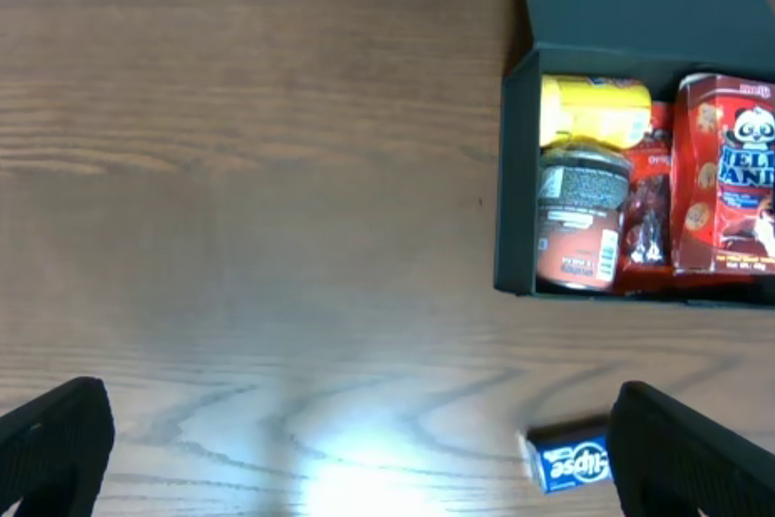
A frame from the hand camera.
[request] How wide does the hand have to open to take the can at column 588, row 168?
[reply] approximately 6.1 cm
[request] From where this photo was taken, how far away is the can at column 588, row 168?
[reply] approximately 40.1 cm
